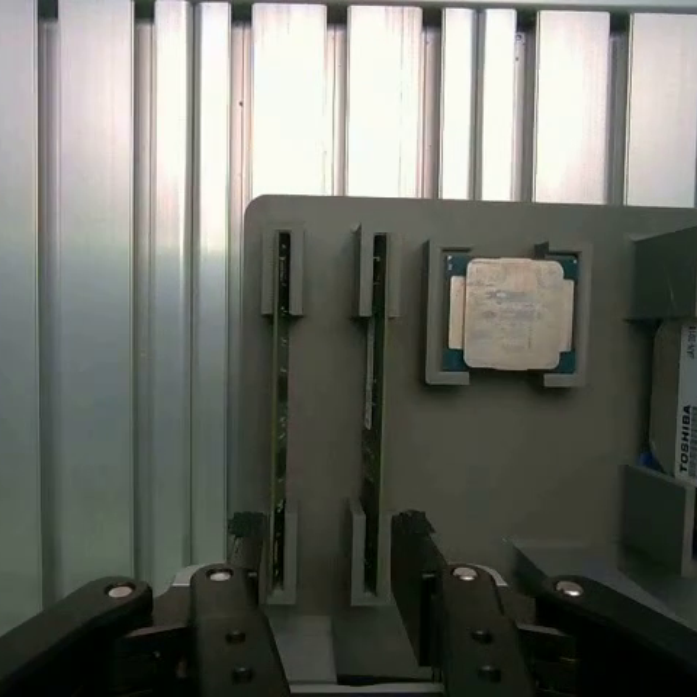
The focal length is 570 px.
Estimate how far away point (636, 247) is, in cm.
23.4
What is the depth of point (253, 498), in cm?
24.0
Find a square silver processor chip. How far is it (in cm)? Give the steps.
Position in the image: (517, 298)
Edges: (518, 259), (518, 369)
Size in pixels = 369 - 259 = 110 px
Real size: about 4.3 cm
Depth = focal length * real size / size in pixels = 570 * 4.3 / 110 = 22.3 cm
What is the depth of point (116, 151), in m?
0.238
